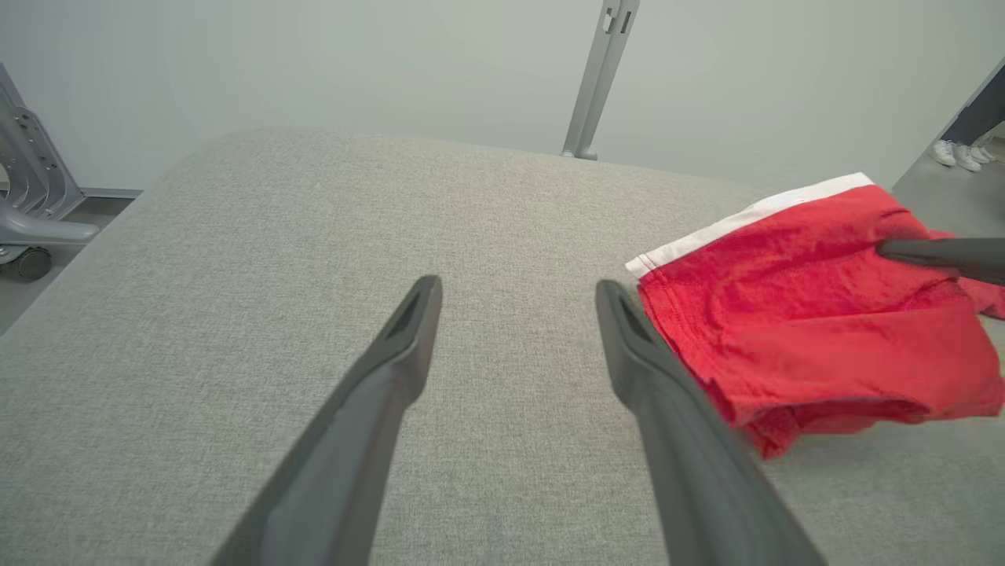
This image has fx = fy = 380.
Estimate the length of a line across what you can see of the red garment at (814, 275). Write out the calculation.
Actual size ≈ 14.9 cm
Edges: (798, 189), (843, 431)
Size in the image = √((843 − 798)² + (431 − 189)²) = 246 px
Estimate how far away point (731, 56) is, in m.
0.683
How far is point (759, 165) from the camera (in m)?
0.847
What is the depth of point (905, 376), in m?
0.179
